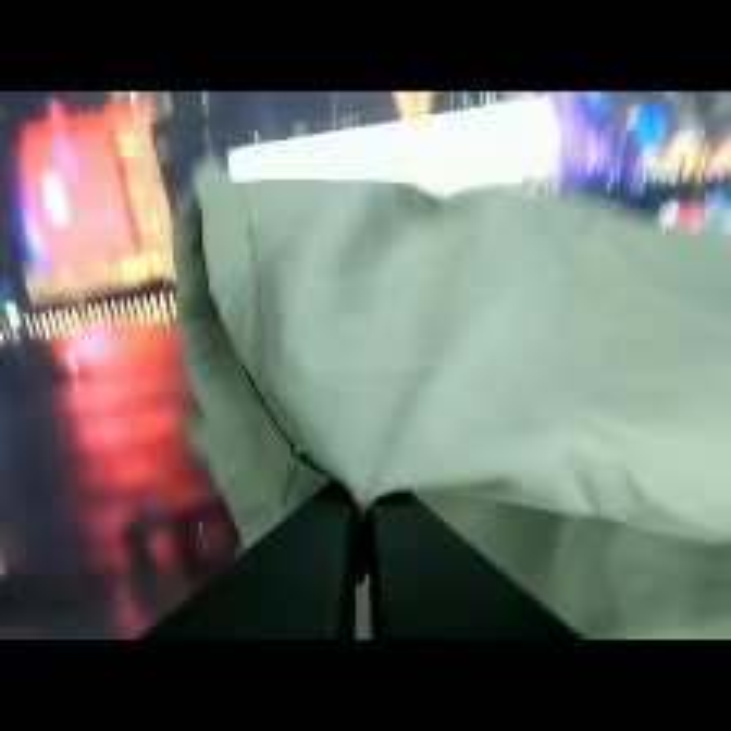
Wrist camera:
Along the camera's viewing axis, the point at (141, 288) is 15.1 in out.
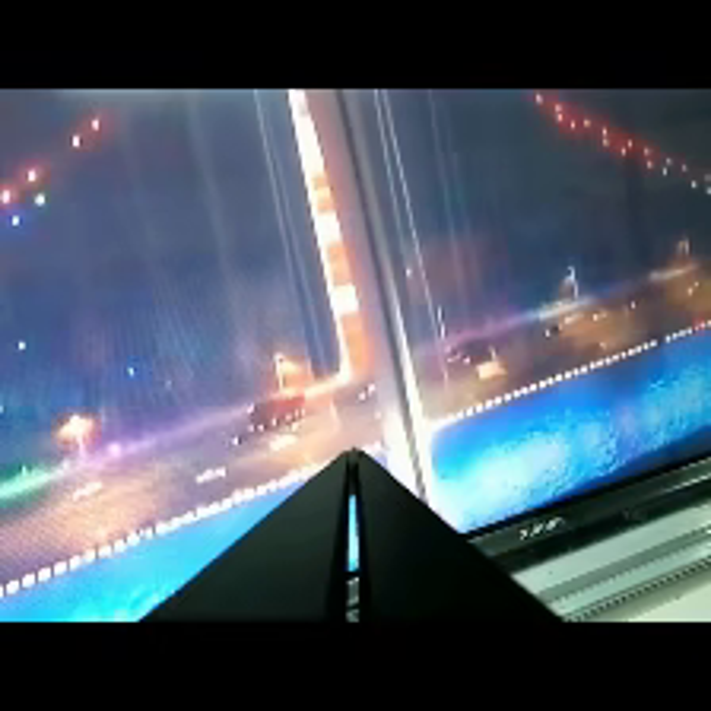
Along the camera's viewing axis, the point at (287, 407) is 13.8 in out.
